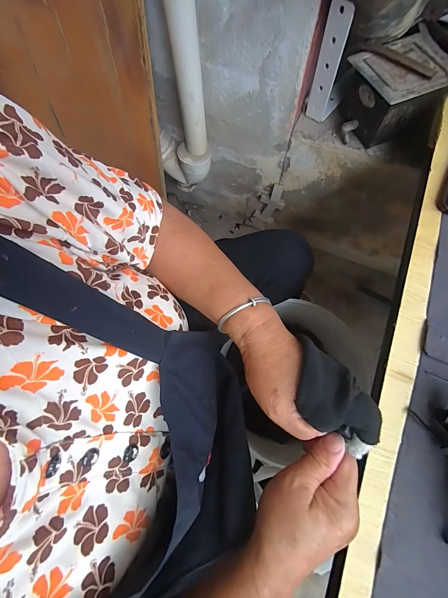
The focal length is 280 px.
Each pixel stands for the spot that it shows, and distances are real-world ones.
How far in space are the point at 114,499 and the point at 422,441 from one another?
0.301 m

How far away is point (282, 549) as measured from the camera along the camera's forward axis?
22.1cm

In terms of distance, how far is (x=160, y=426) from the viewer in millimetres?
260

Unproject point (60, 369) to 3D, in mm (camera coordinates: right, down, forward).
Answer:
(-105, 43, 186)

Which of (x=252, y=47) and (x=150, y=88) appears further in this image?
(x=150, y=88)

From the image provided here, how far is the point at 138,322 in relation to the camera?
0.215 meters

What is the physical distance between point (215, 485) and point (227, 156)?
2.210 ft

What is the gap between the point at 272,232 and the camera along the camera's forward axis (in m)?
0.460

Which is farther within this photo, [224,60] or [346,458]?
[224,60]

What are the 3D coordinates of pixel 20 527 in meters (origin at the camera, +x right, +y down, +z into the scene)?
(-0.115, 0.126, 0.174)

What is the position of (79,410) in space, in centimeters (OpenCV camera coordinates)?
(-10.1, 7.5, 20.6)

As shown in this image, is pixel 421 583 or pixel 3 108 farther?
pixel 421 583

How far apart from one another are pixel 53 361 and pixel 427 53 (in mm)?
686

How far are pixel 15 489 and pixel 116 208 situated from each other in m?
0.182

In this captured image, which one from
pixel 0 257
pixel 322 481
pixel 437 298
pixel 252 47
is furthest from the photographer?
pixel 252 47

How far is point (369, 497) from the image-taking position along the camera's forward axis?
11.45 inches

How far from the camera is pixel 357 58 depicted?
42.7 centimetres

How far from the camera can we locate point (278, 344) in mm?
246

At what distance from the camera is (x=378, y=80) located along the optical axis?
412mm

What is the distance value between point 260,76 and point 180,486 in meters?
0.590

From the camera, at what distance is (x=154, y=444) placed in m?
0.253

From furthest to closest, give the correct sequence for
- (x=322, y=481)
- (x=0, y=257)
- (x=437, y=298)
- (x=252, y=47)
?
1. (x=252, y=47)
2. (x=437, y=298)
3. (x=322, y=481)
4. (x=0, y=257)

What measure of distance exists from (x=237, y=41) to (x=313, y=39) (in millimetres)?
121
